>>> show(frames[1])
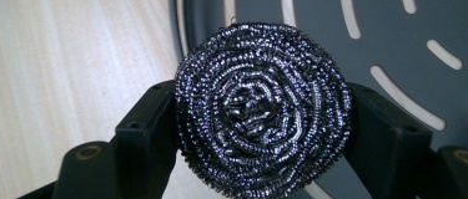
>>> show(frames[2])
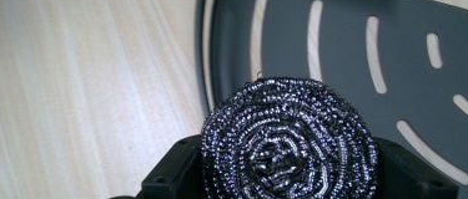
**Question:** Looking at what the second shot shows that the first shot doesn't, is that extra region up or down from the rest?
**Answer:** up

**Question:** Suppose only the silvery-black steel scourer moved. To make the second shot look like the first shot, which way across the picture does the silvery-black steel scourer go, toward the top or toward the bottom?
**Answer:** toward the top

